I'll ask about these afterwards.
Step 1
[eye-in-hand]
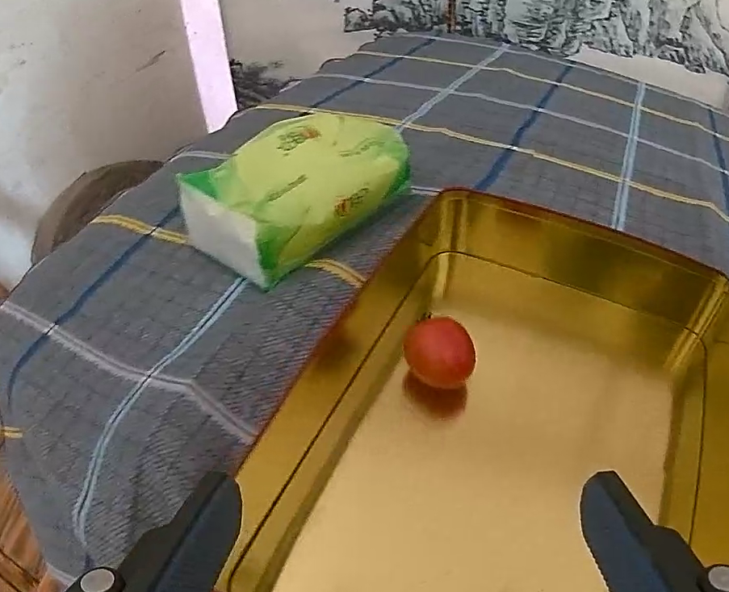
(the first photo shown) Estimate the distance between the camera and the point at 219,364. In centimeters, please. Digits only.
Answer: 23.8
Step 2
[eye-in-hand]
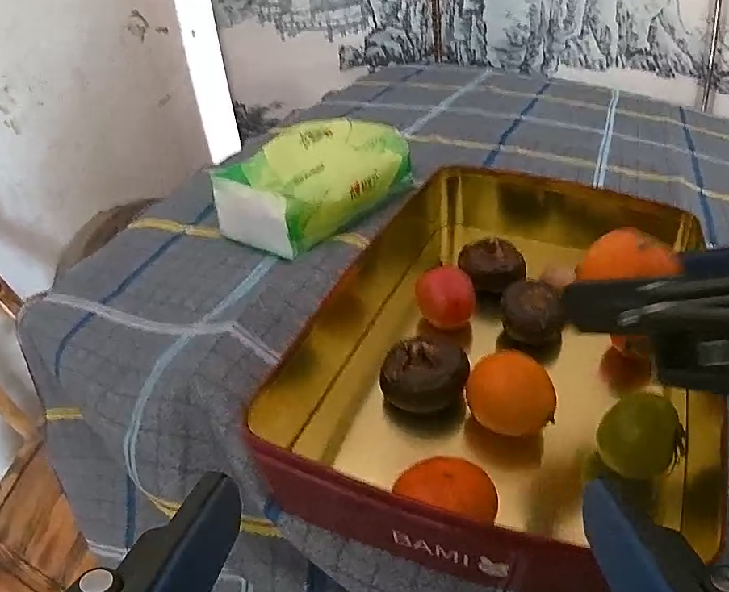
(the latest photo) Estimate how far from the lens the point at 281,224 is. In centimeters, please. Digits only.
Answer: 32.2
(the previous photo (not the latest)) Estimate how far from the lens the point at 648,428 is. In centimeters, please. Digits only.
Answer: 21.0
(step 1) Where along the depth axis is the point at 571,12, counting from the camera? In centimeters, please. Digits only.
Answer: 65.2
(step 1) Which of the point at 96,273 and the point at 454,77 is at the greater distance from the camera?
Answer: point at 454,77
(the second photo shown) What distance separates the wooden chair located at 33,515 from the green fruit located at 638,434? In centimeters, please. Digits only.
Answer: 72.7
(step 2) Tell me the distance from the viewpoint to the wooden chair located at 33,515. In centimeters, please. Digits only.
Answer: 53.4
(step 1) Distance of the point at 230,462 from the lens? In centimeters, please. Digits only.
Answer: 20.9
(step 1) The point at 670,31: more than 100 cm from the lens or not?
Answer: No.
